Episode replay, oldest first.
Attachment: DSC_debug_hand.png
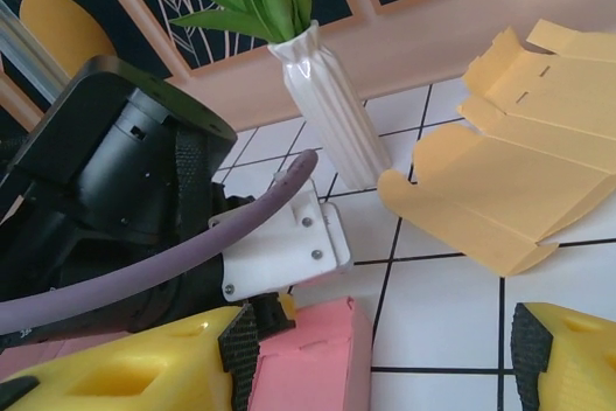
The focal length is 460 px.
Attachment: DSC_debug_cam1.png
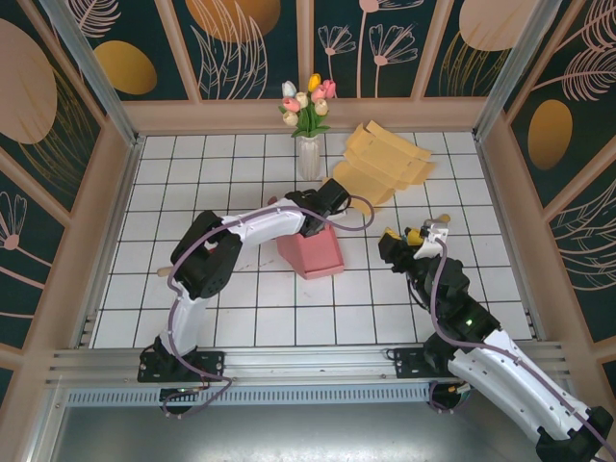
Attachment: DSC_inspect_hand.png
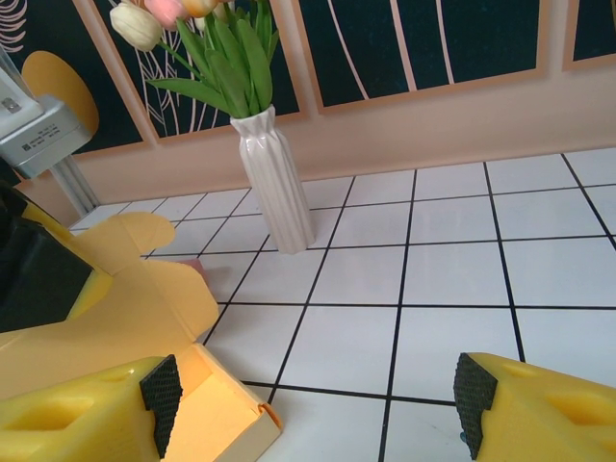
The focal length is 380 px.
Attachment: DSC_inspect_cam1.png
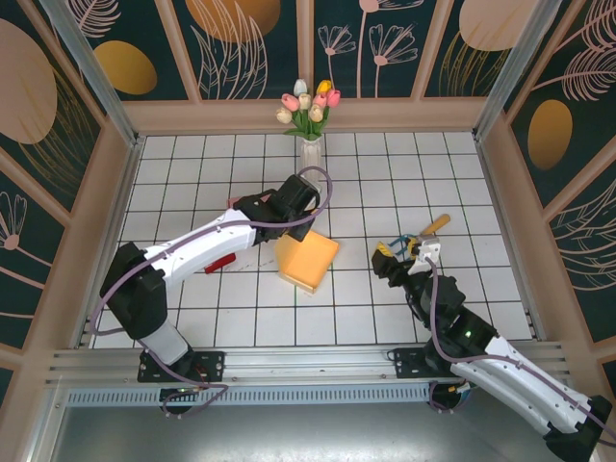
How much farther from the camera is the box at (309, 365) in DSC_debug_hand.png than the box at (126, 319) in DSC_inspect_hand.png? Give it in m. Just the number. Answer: 0.063
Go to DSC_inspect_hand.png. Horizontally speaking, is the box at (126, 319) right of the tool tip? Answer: no
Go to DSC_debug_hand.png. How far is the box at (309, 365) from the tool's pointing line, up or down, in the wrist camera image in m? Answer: down by 0.234
